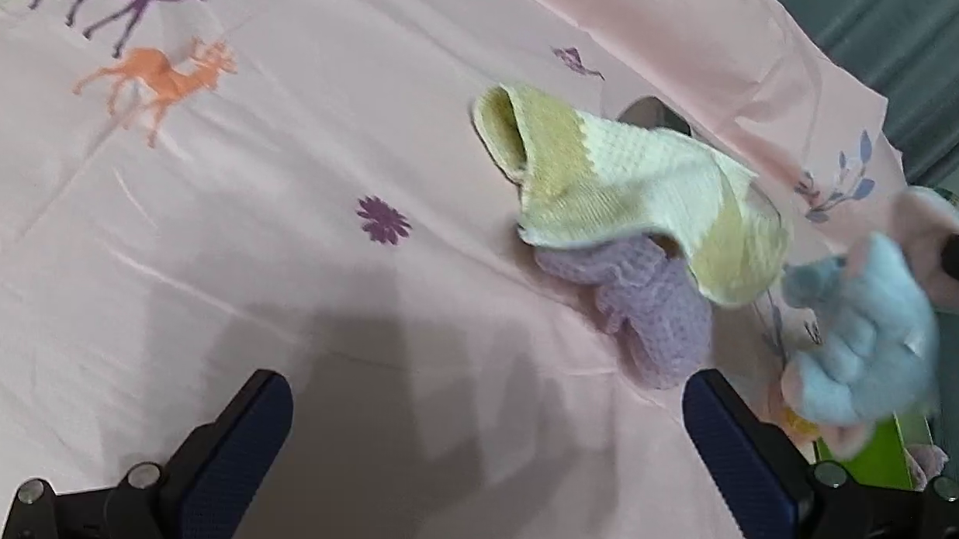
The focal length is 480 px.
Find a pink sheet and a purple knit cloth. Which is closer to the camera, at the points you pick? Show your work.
Pink sheet: pixel (261, 213), depth ≈ 16.7 cm
Purple knit cloth: pixel (656, 306), depth ≈ 18.8 cm
Compare the depths: 16.7 < 18.8
Closer: pink sheet
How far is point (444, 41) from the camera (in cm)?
30.6
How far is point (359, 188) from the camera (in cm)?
20.1
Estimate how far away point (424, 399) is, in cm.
16.4
